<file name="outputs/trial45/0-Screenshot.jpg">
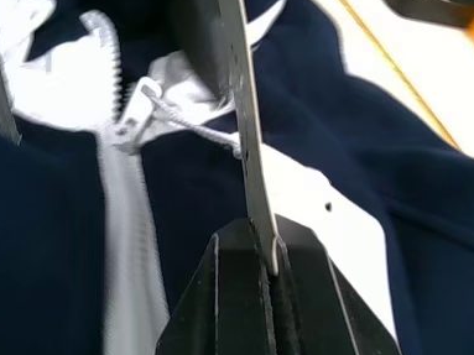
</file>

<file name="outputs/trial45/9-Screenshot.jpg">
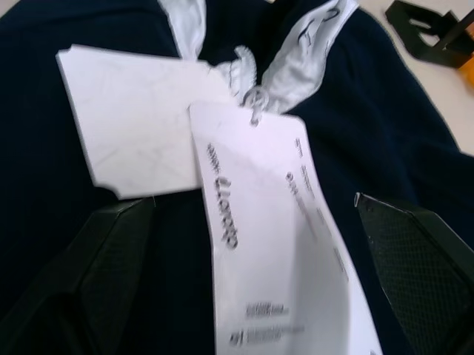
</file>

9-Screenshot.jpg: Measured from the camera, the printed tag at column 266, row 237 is 0.104 m away.
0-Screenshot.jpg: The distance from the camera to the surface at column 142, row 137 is 0.161 m.
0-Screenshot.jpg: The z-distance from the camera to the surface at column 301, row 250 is 0.076 m.
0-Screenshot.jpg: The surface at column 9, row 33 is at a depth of 0.164 m.
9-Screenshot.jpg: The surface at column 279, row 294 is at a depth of 0.095 m.
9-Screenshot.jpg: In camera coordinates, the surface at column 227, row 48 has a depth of 0.170 m.
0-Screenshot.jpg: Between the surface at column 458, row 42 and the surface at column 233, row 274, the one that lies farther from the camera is the surface at column 458, row 42.
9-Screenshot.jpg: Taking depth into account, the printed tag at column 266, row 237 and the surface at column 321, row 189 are 0.047 m apart.
